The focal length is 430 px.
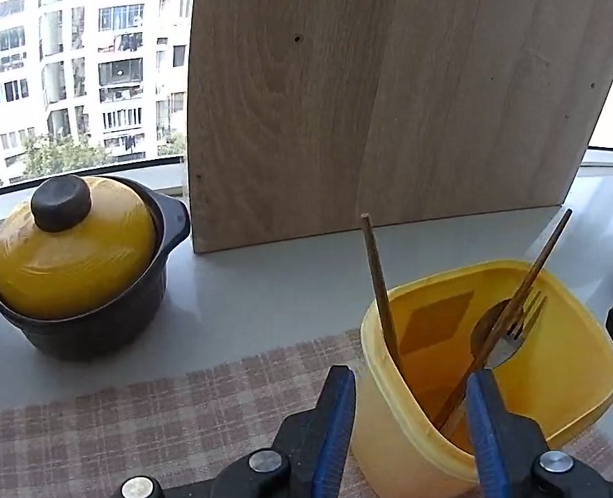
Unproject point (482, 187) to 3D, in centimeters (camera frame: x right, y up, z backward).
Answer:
(22.2, 8.1, -51.4)

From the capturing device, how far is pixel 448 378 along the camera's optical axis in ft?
1.049

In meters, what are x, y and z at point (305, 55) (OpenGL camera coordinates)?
(-0.007, 0.164, -0.342)

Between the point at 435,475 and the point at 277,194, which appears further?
the point at 277,194

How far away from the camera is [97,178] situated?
1.142ft

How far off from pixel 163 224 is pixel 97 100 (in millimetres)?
206

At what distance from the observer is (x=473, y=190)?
1.674 feet

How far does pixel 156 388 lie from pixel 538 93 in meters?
0.515

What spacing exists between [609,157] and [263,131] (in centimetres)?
80.5

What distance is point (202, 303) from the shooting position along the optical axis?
0.384 meters

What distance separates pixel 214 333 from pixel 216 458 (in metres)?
0.112

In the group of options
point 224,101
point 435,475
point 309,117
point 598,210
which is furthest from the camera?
point 598,210

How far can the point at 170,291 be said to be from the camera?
0.390m

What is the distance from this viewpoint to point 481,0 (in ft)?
1.146

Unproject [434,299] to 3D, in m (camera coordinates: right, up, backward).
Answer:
(0.076, -0.030, -0.249)

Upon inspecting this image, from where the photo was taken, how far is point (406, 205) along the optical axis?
19.18 inches

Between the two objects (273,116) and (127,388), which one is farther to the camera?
(273,116)

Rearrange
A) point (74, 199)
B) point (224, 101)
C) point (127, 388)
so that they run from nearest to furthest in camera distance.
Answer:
point (74, 199) < point (127, 388) < point (224, 101)

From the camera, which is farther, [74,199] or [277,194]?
[277,194]

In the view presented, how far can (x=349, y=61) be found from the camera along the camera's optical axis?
1.173 feet

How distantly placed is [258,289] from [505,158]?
34.5 cm

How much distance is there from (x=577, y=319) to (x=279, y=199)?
290 mm

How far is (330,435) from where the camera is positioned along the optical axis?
0.087 meters
